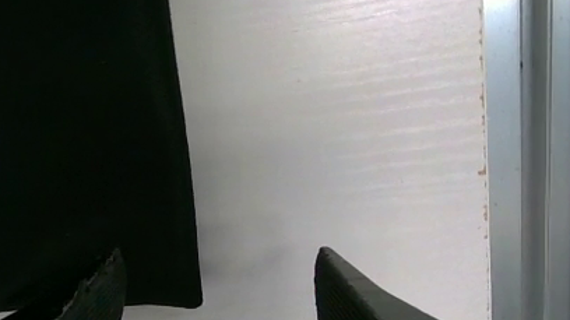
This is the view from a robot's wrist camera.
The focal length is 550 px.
<question>If the image were mistakenly rotated 180 degrees, which side of centre would the rail located at (555,111) land on, right or left?</question>
<answer>left</answer>
<question>Cutting the print down the middle and keeping only the right piece, would you still have most of the rail located at (555,111)?</question>
<answer>yes</answer>
